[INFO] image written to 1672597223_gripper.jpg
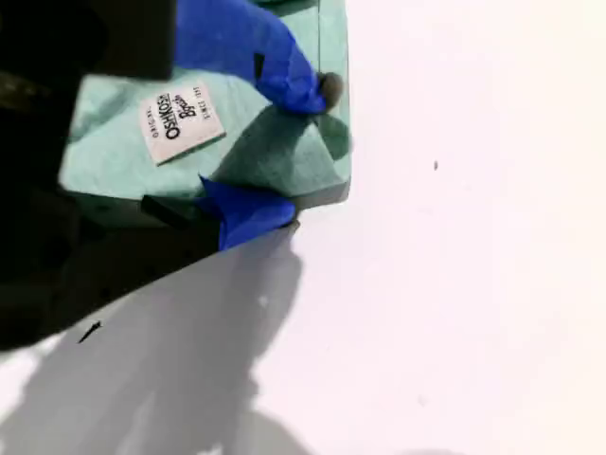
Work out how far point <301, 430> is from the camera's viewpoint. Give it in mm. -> 91
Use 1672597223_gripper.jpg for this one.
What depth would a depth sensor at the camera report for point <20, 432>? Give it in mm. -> 109
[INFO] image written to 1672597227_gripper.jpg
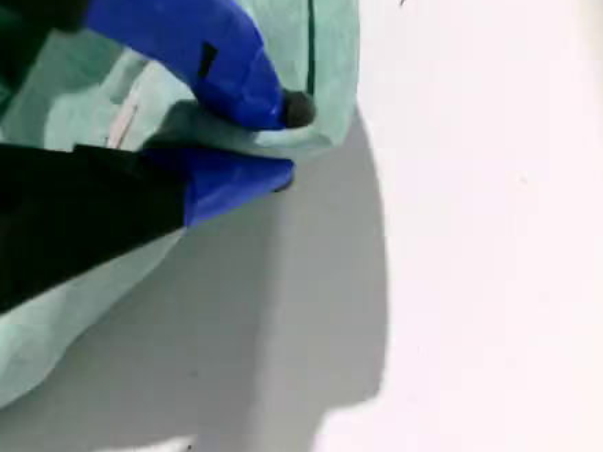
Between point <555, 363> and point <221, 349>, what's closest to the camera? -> point <555, 363>
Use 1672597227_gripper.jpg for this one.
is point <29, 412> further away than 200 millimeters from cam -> nope
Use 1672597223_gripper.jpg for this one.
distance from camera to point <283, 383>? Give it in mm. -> 96
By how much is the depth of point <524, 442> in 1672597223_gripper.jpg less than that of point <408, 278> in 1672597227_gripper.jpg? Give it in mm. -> 67
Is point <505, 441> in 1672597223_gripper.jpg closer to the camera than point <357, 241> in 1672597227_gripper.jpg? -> yep
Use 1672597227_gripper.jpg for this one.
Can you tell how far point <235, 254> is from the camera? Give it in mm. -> 164
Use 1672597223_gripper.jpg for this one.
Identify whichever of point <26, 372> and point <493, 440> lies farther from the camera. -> point <26, 372>
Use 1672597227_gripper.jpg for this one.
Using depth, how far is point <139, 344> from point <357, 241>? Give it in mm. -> 64
